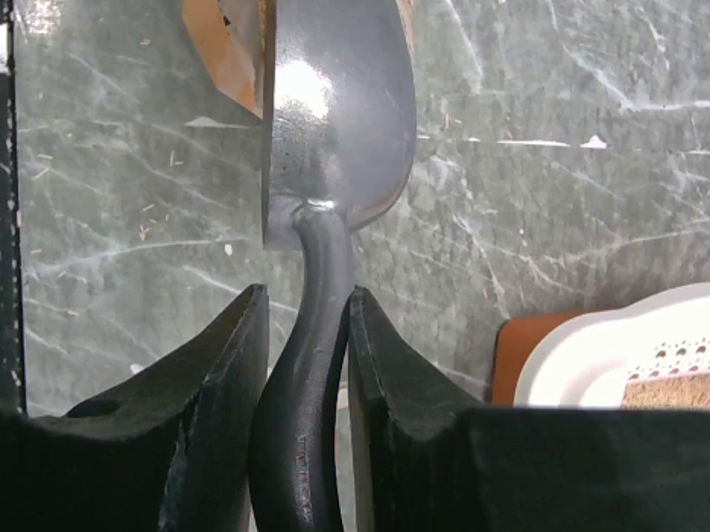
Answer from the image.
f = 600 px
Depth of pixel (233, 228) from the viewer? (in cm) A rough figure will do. About 41 cm from the camera.
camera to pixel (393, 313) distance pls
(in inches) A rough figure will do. It's about 18 in away.
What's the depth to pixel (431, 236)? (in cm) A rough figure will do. 45 cm or so.
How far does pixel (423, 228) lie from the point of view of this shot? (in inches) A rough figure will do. Pixel (423, 228) sits about 18 in away.
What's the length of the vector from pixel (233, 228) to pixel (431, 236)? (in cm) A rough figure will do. Looks like 15 cm.
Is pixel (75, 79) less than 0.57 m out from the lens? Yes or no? Yes.
